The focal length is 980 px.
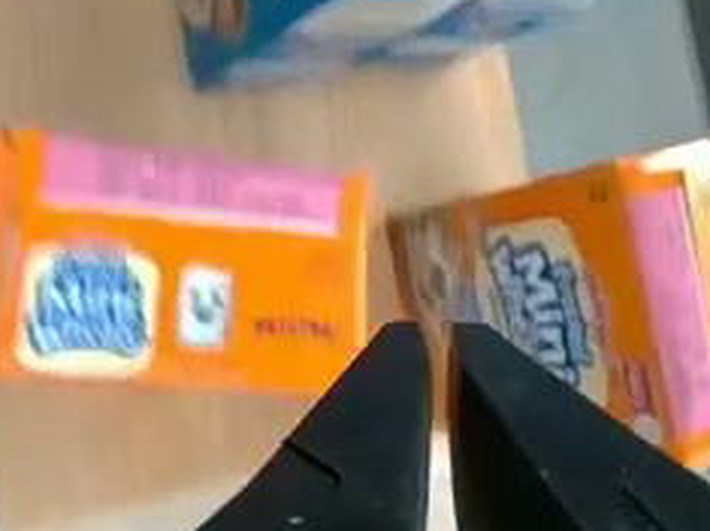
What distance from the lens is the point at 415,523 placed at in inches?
2.61

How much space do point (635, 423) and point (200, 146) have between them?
0.503ft

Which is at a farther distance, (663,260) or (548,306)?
(548,306)

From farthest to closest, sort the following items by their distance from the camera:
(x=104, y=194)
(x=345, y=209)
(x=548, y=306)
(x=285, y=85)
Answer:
(x=285, y=85)
(x=548, y=306)
(x=345, y=209)
(x=104, y=194)

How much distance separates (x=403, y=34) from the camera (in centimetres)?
26.4

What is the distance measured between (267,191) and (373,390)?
0.335ft

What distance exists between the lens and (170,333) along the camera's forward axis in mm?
173

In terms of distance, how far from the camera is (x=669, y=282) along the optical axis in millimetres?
223

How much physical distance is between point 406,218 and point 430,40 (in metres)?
0.058

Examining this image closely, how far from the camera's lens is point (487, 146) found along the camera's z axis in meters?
0.349

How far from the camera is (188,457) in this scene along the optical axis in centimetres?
29.7

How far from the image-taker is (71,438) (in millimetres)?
283

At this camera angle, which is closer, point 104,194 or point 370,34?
point 104,194

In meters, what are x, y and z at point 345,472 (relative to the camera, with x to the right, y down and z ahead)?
(-0.001, 0.015, 0.072)

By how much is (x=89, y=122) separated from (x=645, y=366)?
172mm

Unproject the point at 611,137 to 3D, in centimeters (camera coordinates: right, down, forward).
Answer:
(42.2, -21.1, 159.9)

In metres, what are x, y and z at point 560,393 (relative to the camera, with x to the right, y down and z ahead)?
(0.018, 0.011, 0.086)

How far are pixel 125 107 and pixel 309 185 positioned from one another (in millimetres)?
128

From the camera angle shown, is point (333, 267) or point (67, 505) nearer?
point (333, 267)

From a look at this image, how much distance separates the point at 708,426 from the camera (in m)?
0.224

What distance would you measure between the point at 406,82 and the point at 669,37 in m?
1.475

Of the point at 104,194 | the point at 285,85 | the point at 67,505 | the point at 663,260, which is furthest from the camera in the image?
the point at 285,85

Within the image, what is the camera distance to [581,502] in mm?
67
